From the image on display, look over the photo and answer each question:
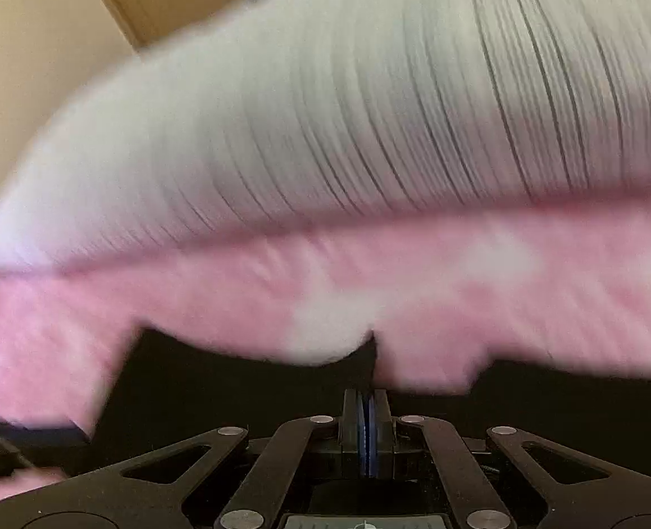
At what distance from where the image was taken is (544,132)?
174mm

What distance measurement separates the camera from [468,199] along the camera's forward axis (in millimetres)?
210

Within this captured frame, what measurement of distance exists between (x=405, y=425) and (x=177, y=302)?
21.8cm

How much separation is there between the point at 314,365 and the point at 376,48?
0.532 ft

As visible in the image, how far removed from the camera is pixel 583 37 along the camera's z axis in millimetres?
145

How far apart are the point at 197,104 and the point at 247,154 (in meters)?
0.059

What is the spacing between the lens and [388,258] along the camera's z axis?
21.1 centimetres

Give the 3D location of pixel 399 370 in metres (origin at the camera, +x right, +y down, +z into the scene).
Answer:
(0.030, 0.044, 0.167)

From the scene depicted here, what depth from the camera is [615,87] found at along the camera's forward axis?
145mm

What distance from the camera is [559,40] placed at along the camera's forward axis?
0.151 m

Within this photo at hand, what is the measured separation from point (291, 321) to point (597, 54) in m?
0.201

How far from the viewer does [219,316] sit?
244 mm

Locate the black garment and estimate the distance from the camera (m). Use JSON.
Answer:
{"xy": [590, 415], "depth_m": 0.107}

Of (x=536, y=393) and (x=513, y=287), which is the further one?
(x=513, y=287)

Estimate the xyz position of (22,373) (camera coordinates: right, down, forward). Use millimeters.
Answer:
(-324, 105, 347)

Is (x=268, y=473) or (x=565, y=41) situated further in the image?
(x=565, y=41)

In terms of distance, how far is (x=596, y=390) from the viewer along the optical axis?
11.5 centimetres

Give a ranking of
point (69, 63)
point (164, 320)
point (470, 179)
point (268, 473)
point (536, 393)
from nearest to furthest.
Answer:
point (268, 473)
point (536, 393)
point (470, 179)
point (164, 320)
point (69, 63)
